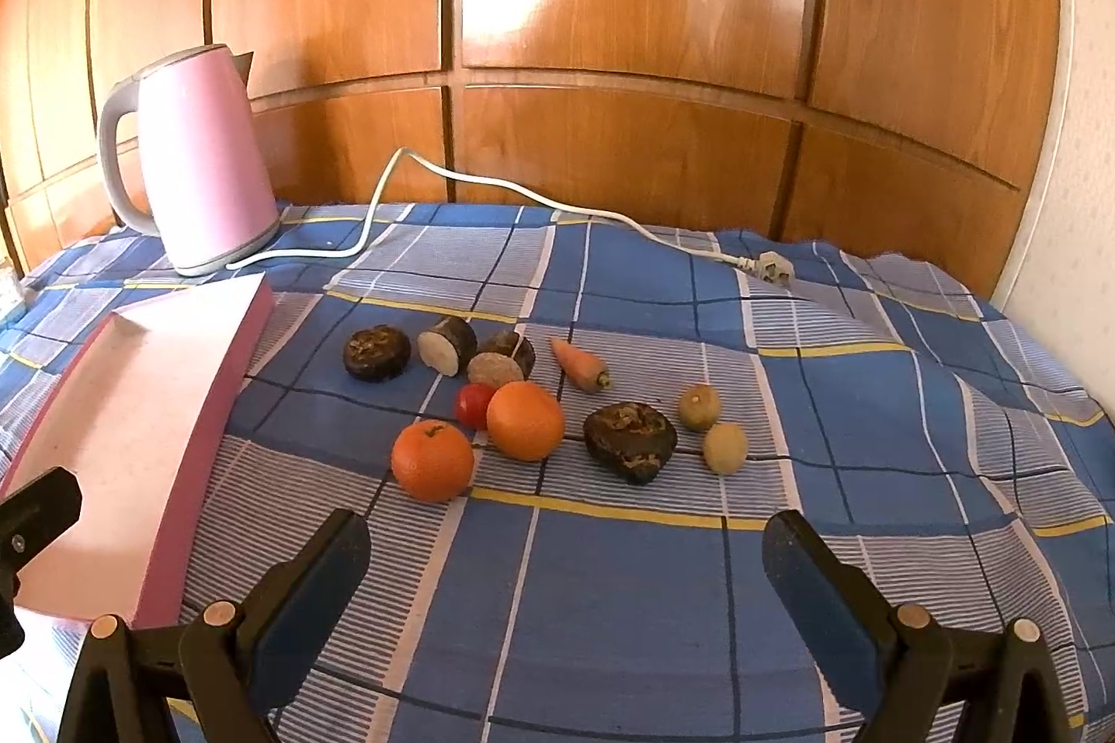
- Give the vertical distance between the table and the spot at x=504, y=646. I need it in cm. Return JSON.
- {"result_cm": 0.0}
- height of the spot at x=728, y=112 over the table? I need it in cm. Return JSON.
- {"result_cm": 14.2}
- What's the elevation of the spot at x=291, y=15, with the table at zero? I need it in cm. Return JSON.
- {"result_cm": 26.1}
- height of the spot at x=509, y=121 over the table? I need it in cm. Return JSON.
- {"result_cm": 10.2}
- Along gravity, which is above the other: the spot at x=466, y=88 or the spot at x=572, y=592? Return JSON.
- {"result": "spot at x=466, y=88"}
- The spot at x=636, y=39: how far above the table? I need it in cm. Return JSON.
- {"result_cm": 20.6}
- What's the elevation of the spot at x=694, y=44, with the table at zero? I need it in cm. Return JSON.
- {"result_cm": 21.0}
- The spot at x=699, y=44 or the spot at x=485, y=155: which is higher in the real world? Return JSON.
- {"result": "spot at x=699, y=44"}
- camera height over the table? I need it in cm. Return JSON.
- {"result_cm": 18.8}
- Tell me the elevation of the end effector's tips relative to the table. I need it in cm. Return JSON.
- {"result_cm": 7.9}
